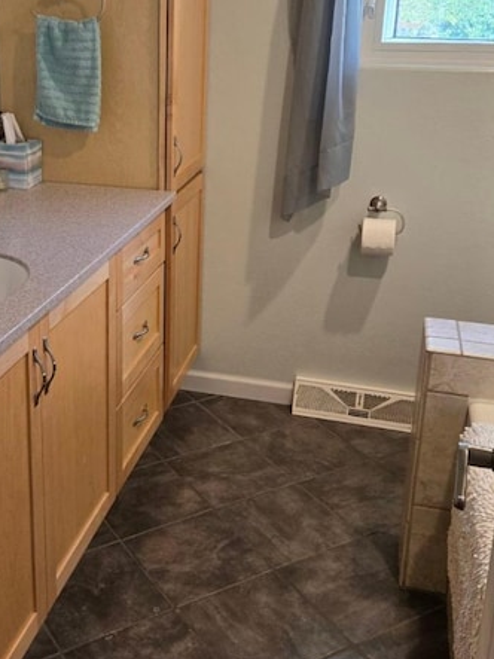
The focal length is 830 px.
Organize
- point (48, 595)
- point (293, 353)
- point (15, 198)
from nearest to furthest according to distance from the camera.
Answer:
point (48, 595)
point (15, 198)
point (293, 353)

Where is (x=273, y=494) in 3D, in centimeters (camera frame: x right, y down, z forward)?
(8, 53, 275)

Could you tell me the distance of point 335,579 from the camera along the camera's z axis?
238cm

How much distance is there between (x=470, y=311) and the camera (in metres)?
3.10

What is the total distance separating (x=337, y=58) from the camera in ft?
8.98

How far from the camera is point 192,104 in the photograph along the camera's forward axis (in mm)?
2832

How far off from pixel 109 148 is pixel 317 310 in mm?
1059

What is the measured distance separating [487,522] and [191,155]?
1.62 metres

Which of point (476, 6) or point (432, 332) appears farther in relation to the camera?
point (476, 6)

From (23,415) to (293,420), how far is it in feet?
5.45

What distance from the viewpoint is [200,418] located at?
3180 millimetres

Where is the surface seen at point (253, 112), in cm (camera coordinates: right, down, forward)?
(2, -79, 298)

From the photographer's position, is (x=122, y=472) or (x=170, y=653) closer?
(x=170, y=653)

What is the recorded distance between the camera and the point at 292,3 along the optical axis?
2.81 metres

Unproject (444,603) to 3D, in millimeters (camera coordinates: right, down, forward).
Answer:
(521, 727, 2324)

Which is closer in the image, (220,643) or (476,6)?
(220,643)

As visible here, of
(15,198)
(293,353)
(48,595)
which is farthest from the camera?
(293,353)

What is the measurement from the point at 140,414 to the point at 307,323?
2.79ft

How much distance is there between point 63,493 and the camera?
6.62 feet

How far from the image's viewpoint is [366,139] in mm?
2938

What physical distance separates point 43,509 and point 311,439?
55.1 inches

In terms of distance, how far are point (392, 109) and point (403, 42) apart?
0.23m

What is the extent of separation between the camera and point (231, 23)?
2883 millimetres
